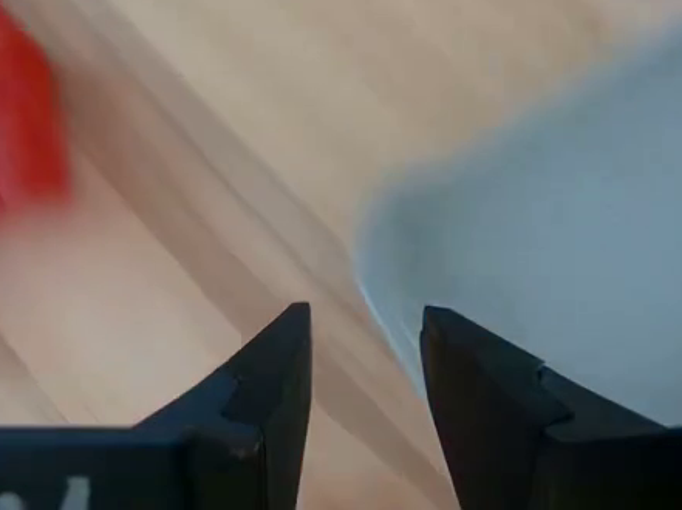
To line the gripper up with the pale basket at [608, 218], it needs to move 11.2 cm to the right.
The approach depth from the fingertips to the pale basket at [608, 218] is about 10.7 cm.
